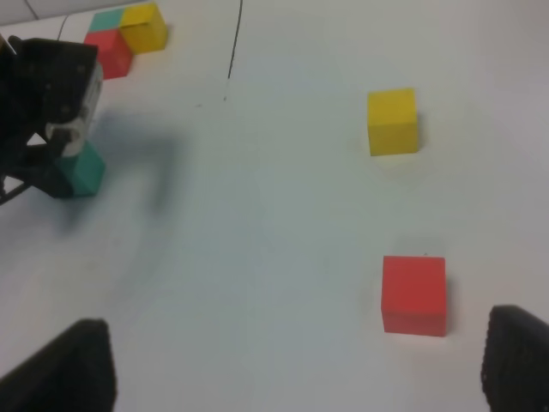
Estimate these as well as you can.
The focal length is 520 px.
### So in this frame, is the gripper off to the right or the left of the plain matte yellow cube at (x=393, y=133)?
(A) right
(B) left
B

### is the red block at (x=414, y=279) on the right of the claw?
(A) Yes
(B) No
A

### To bring the plain matte yellow cube at (x=393, y=133) over to the red block at (x=414, y=279), does the robot need to move it down or up in the image?
(A) up
(B) down
B

